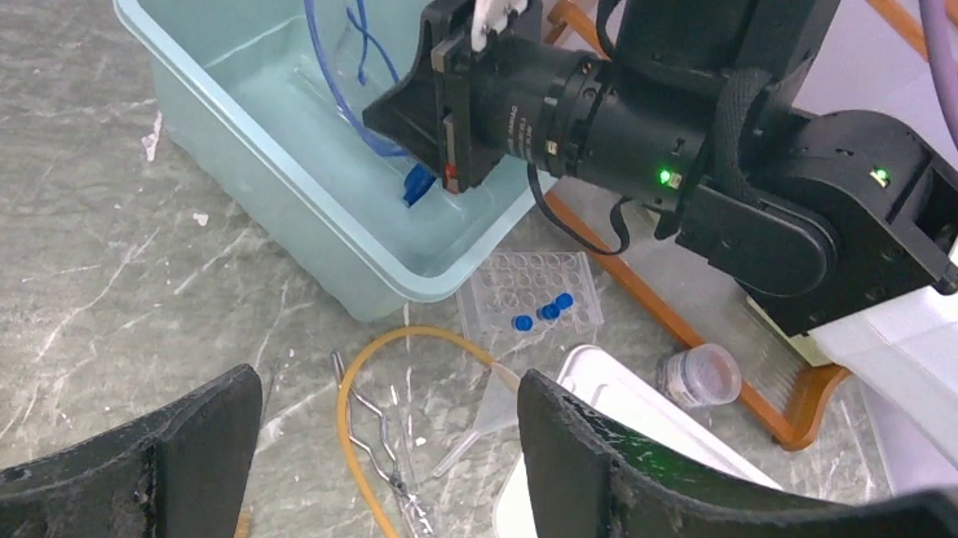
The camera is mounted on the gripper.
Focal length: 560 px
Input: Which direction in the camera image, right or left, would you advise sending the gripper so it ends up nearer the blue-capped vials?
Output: right
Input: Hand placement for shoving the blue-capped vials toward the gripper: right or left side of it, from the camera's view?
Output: right
